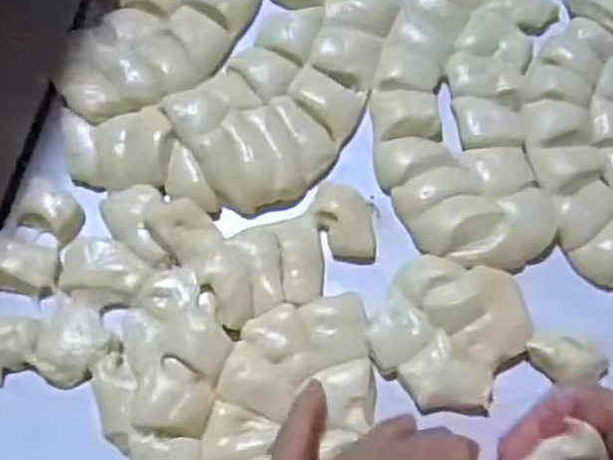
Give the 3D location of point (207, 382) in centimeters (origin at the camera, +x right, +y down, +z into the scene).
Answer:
(-5.3, 8.2, 38.3)

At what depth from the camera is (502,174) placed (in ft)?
1.39

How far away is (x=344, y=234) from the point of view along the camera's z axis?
16.55 inches

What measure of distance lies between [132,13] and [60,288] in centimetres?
18.1

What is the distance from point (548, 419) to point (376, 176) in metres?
0.19

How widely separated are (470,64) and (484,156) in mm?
66

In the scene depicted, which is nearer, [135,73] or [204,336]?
[204,336]

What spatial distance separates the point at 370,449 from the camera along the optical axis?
0.34 meters

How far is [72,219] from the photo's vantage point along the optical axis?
1.385 ft

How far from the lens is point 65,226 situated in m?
0.42

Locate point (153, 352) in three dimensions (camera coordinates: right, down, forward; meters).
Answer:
(-0.084, 0.067, 0.391)

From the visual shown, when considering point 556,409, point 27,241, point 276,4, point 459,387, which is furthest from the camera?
point 276,4

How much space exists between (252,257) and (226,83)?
0.11 meters

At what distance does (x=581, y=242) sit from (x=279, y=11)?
247 mm

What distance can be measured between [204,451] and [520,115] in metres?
0.28

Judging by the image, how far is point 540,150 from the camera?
0.43 m

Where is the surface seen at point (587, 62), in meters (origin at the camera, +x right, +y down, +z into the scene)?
(0.185, -0.110, 0.450)

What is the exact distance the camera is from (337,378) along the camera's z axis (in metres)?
0.39

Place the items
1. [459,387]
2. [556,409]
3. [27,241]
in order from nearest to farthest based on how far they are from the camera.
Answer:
[556,409] → [459,387] → [27,241]

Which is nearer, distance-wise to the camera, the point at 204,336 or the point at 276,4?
the point at 204,336

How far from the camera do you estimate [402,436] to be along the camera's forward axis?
1.173ft

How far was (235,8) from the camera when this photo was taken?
0.47 m

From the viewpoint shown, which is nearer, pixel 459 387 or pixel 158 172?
pixel 459 387
